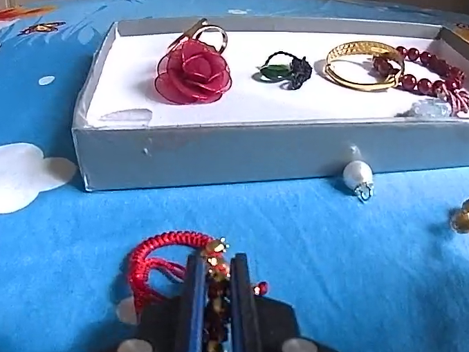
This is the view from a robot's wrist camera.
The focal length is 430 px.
Which would survive longer if the image were gradually cropped from the left: the red fabric rose at (194, 72) or the pearl at (355, 175)? the pearl
If the arm must approach the red fabric rose at (194, 72) from the side without crossing over the pearl at (355, 175) in the image, should it come from the right or left? left
